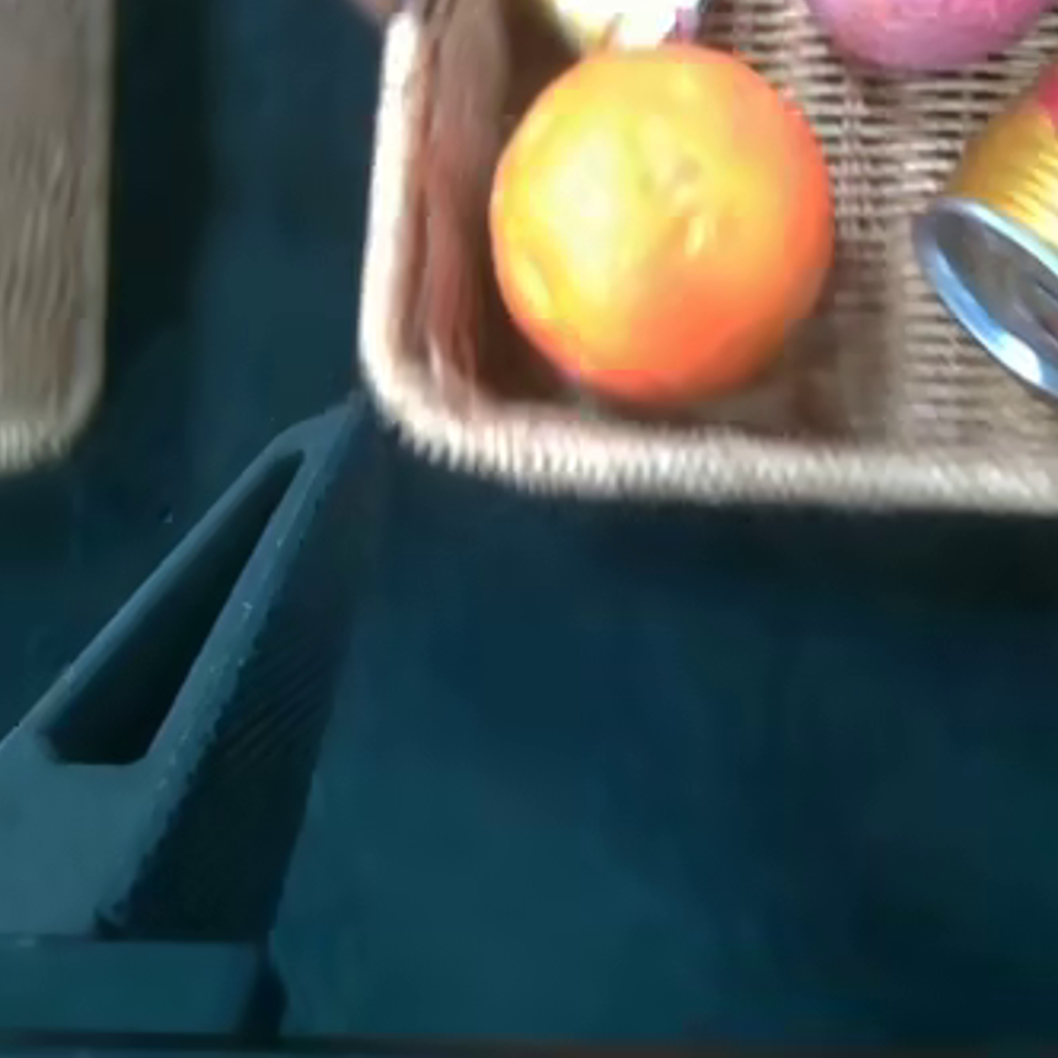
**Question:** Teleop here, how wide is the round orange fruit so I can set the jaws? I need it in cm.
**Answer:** 6.6 cm

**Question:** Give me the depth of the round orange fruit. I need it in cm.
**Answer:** 18.5 cm

